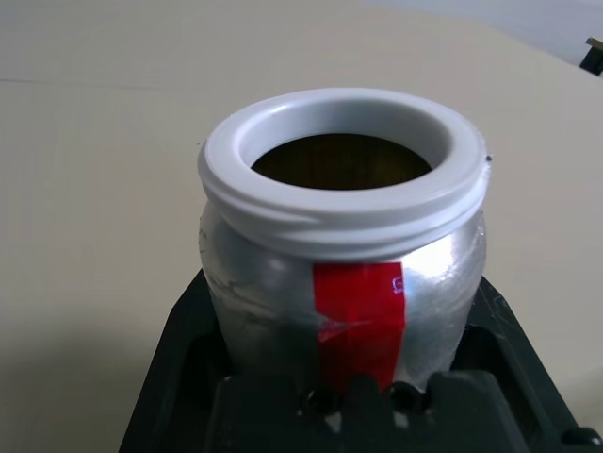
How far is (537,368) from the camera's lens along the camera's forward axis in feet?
0.229

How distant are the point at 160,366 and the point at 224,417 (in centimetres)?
2.3

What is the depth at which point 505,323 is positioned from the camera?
78 mm

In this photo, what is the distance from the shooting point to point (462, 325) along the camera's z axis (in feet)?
0.244

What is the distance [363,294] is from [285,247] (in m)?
0.016

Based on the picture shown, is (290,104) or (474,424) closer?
(474,424)

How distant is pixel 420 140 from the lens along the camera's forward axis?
0.084m

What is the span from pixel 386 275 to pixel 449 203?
0.017 metres

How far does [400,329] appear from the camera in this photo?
6.5cm

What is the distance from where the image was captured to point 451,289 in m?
0.068

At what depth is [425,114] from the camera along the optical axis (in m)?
0.083

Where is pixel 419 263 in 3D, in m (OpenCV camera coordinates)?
(0.021, 0.006, 0.066)

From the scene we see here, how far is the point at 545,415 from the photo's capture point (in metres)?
0.061

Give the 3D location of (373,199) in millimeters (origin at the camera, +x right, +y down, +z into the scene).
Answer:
(12, -5, 62)

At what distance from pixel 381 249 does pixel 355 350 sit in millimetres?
19

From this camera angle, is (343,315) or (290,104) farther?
(290,104)

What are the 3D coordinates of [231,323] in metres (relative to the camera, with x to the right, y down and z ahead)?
(-0.014, 0.019, 0.074)

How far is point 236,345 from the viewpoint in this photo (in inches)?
3.01

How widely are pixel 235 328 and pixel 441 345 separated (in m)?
0.041
